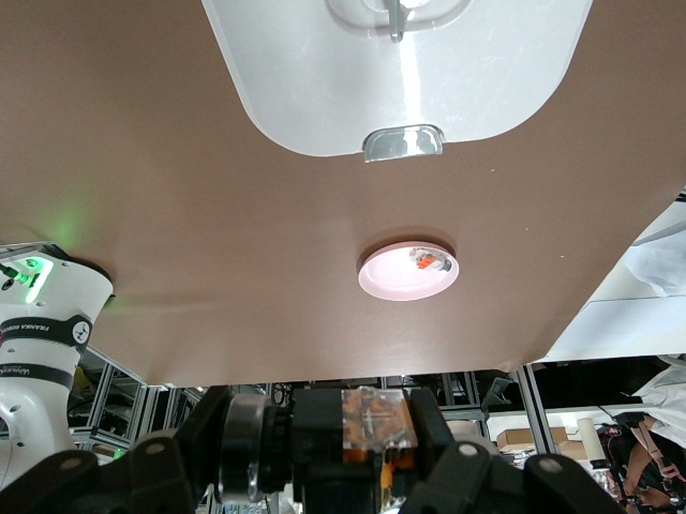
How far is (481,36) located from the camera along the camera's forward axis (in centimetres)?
26.5

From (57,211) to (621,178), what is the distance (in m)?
0.83

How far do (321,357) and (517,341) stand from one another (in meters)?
0.52

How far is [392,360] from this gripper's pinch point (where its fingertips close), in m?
1.03

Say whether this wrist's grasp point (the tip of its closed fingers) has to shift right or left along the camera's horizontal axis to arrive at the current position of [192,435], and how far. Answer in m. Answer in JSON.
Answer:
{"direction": "left", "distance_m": 0.035}

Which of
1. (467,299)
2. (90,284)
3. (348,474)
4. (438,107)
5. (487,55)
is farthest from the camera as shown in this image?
(467,299)

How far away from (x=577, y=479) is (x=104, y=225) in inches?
27.64

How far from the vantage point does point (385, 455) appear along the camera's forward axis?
0.13 meters

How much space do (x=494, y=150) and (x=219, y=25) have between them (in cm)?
39.6

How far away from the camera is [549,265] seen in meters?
0.78

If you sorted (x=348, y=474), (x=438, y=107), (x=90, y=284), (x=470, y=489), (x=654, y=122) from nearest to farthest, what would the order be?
(x=470, y=489), (x=348, y=474), (x=438, y=107), (x=654, y=122), (x=90, y=284)

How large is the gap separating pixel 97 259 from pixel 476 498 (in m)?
0.78

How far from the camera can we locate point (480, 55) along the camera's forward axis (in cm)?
27.4

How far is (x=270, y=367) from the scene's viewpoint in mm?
1187

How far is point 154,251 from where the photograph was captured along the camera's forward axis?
702mm

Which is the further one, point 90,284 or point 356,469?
point 90,284

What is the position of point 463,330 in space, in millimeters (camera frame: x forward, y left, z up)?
(1013, -286, -168)

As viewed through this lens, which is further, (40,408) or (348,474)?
(40,408)

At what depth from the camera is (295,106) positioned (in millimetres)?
302

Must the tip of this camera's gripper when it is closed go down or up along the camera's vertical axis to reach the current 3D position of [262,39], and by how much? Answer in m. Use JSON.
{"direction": "up", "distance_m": 0.203}

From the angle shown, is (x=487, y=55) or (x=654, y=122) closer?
(x=487, y=55)

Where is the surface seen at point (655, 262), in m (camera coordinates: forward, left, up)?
(0.778, -0.584, -0.002)

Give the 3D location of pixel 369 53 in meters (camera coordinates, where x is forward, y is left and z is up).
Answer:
(0.271, -0.015, 0.137)

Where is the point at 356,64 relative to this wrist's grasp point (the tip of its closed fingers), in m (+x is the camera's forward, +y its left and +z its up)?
(0.113, -0.017, 0.194)

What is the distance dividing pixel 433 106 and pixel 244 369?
105.1 centimetres

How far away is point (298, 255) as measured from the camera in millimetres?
727

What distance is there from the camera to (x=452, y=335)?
1.04 metres
